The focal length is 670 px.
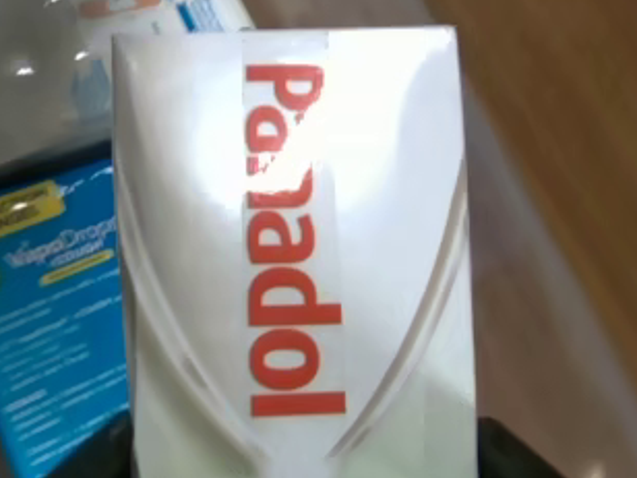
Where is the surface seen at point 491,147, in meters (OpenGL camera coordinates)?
(0.074, 0.039, -0.287)

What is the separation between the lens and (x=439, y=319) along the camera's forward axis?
3.18 inches

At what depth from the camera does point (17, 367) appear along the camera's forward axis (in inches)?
6.60

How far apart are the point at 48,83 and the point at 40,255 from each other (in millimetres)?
47

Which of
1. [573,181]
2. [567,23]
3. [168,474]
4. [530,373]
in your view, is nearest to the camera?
[168,474]

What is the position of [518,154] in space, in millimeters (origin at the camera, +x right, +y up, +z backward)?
(88, 37, -293)

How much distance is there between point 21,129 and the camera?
6.85 inches

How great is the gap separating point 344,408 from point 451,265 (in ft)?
0.069

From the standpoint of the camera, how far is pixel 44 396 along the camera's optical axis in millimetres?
168

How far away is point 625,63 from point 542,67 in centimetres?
5.6

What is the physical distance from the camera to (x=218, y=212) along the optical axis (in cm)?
7.9

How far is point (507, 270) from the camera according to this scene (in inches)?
10.82

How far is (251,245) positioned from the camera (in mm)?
79

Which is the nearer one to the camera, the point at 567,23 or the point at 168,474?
the point at 168,474

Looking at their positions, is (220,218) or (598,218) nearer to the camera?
(220,218)

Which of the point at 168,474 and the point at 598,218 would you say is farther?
the point at 598,218

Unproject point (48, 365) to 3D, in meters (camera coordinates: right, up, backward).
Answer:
(-0.067, -0.031, -0.169)

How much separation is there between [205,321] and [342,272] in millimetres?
17

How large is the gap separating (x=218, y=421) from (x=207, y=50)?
4.4 cm

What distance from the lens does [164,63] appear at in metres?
0.080

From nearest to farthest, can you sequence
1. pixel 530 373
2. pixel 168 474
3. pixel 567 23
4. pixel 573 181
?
pixel 168 474
pixel 530 373
pixel 573 181
pixel 567 23

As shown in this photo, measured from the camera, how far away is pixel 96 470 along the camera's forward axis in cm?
7.5

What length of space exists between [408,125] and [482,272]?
0.648ft
